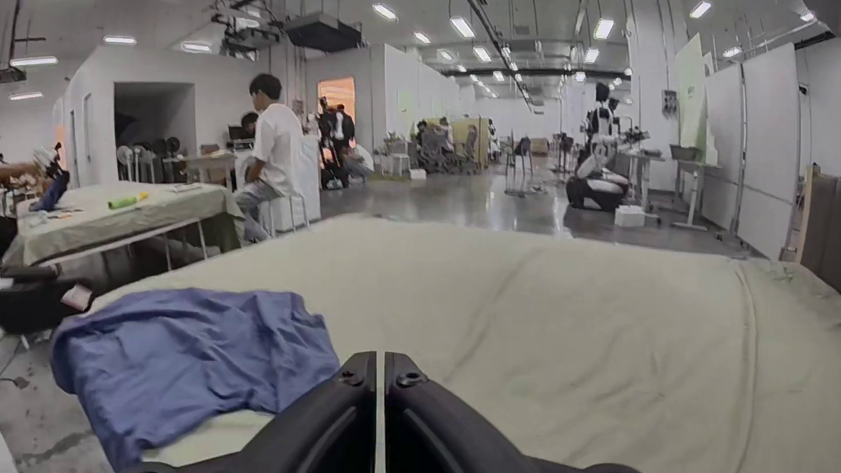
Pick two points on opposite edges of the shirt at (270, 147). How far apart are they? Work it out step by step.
Actual size ≈ 27.6 cm
Edge pixels: (254, 145), (297, 151)
Size in pixels = sqrt((297 - 254)^2 + (151 - 145)^2) = 43 px
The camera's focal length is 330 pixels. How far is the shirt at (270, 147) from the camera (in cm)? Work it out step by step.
Distance from the camera = focal length * actual size / size in pixels = 330 * 27.6 / 43 = 211.8 cm
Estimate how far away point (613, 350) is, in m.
0.418
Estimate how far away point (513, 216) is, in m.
3.388
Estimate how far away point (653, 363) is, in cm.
36.7
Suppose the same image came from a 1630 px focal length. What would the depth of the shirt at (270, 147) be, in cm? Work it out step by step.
Distance from the camera = focal length * actual size / size in pixels = 1630 * 27.6 / 43 = 1046.2 cm
